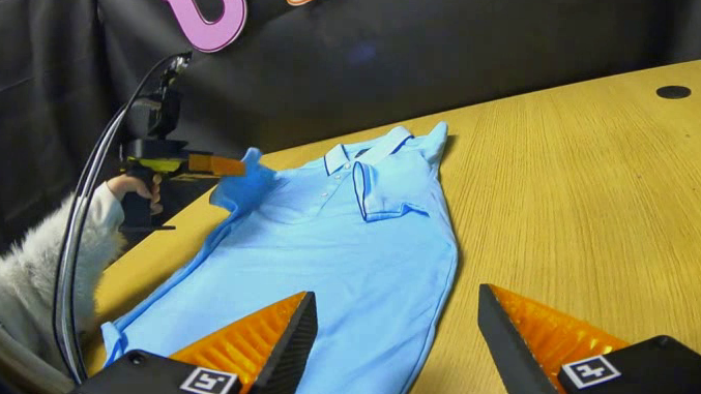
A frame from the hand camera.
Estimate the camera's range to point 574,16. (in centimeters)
38.9 centimeters
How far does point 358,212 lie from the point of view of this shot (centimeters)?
39.8 centimeters
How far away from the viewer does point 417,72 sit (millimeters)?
595 millimeters
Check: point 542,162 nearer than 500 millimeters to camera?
Yes
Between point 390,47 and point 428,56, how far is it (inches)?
3.1 inches
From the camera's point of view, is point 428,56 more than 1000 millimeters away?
No
